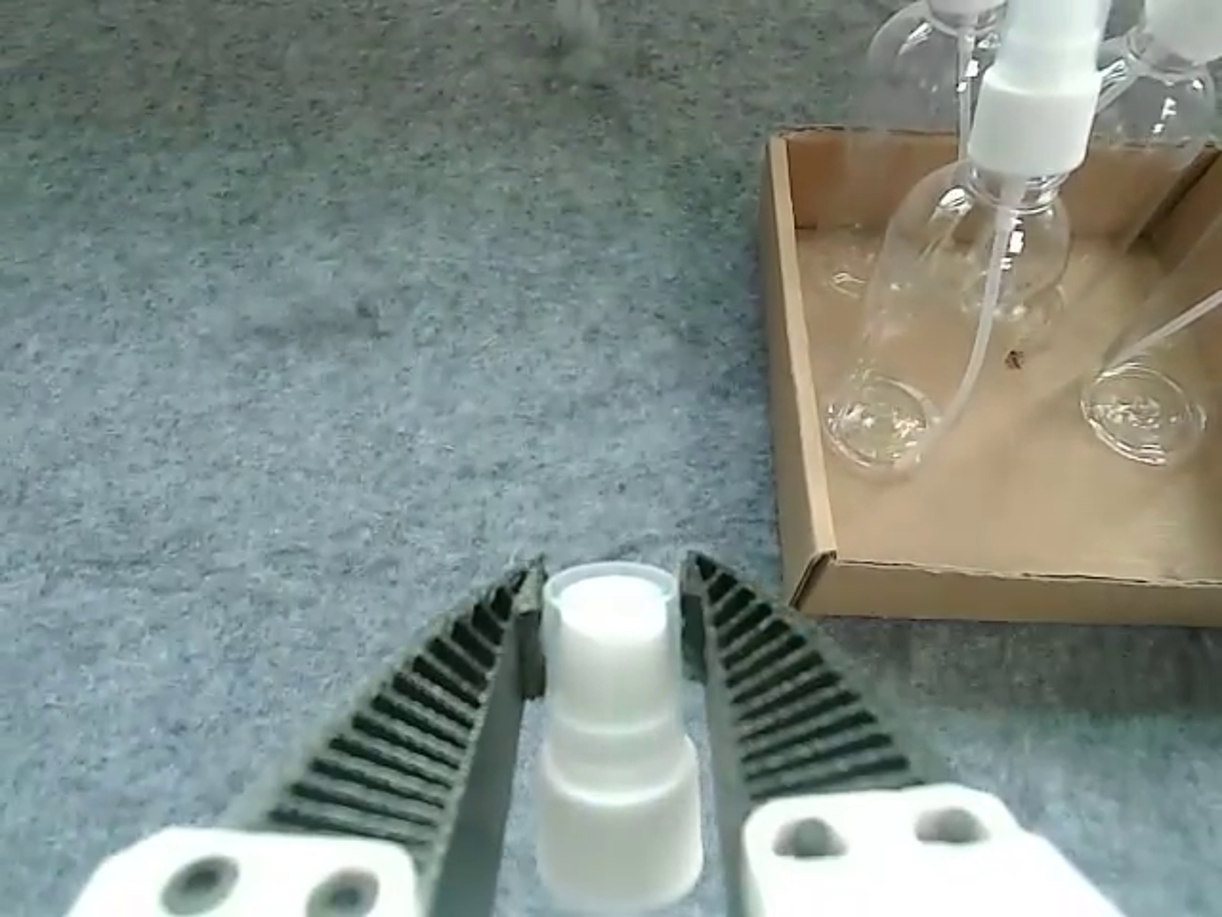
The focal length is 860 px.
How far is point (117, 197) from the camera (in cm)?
31.9
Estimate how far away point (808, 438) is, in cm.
22.3
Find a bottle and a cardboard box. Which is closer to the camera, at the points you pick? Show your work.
Bottle: pixel (974, 253), depth ≈ 19.7 cm
Cardboard box: pixel (1024, 524), depth ≈ 25.5 cm
Comparison: 19.7 < 25.5
Answer: bottle
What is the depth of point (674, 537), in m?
0.254
